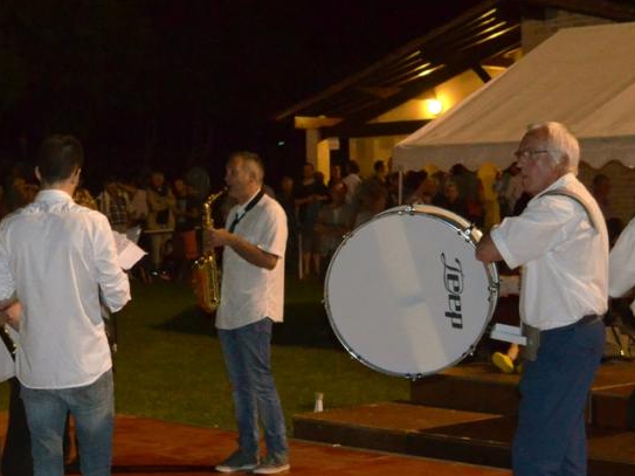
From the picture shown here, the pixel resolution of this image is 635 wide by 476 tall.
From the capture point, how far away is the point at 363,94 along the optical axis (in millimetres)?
29503

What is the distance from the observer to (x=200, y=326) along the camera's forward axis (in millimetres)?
19084

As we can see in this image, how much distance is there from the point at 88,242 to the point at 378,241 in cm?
170

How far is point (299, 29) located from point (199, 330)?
3419 cm

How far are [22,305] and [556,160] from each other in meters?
2.32

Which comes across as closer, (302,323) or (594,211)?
(594,211)

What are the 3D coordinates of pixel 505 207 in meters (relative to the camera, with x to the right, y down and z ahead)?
(2.14, -0.35, 18.52)

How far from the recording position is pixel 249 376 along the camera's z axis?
9.51 metres

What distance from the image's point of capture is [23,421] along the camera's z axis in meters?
8.04

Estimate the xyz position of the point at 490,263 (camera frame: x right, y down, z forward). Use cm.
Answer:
(74, 11, 694)

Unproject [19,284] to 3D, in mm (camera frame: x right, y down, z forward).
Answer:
(-1229, 193, 6485)

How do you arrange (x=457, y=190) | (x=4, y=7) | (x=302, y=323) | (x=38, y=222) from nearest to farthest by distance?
(x=38, y=222) → (x=302, y=323) → (x=457, y=190) → (x=4, y=7)

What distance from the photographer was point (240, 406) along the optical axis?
960 centimetres

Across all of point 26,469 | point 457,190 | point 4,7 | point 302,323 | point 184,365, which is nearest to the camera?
point 26,469

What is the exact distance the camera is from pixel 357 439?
10.5 m

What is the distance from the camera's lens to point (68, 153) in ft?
21.7

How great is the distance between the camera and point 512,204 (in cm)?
1330

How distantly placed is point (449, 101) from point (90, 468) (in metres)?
22.9

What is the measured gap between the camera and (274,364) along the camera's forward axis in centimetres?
1512

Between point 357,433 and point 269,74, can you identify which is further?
point 269,74

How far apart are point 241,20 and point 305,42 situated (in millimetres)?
3992

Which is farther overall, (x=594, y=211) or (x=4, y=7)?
(x=4, y=7)

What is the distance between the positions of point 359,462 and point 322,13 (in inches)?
1809
